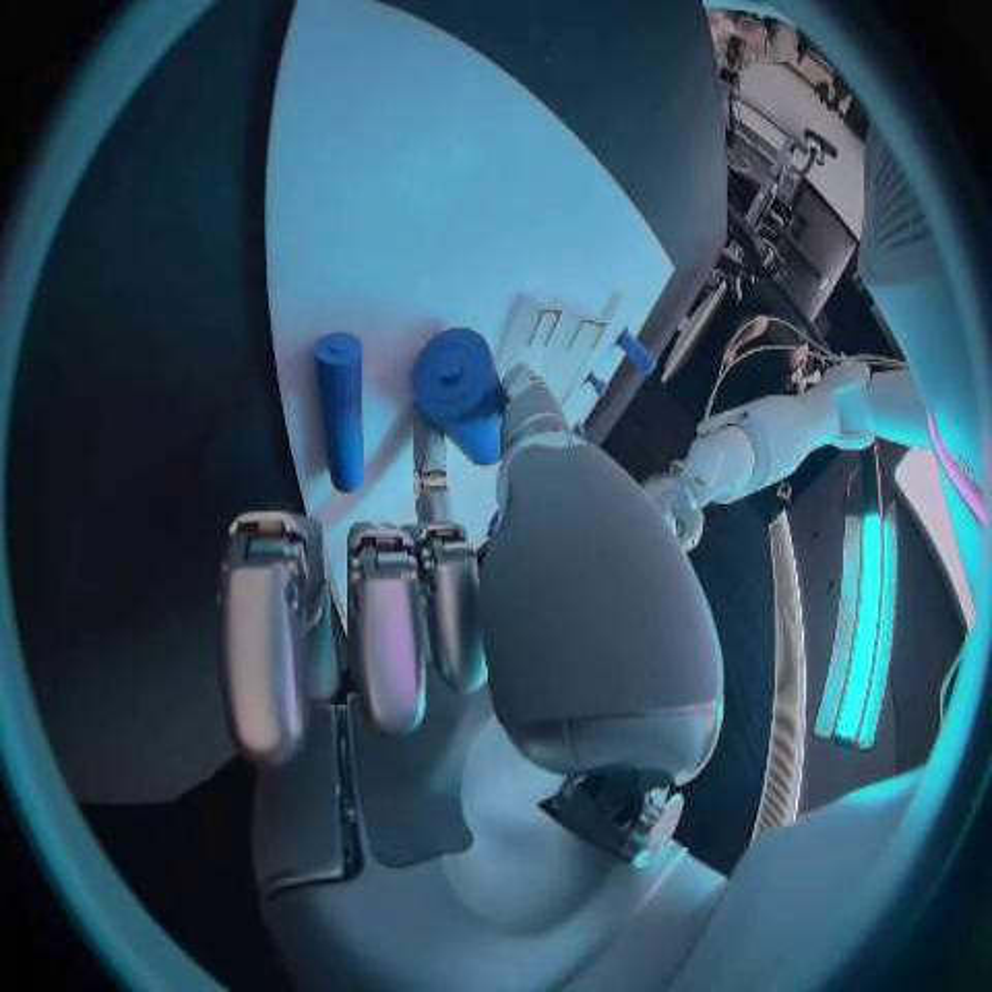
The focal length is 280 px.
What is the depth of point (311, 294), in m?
0.061
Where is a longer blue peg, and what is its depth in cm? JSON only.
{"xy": [339, 408], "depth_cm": 7.6}
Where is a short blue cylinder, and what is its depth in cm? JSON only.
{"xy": [459, 387], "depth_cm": 10.7}
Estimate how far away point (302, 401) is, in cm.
8.0
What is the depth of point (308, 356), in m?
0.072
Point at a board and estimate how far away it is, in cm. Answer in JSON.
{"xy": [455, 189], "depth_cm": 6.8}
